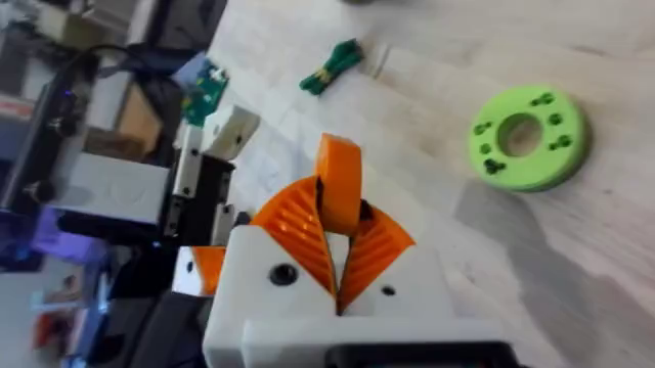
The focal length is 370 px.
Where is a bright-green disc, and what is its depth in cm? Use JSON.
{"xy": [533, 170], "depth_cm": 28.7}
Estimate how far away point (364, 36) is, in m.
0.496
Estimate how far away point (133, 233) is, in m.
0.379
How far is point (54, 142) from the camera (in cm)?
32.9
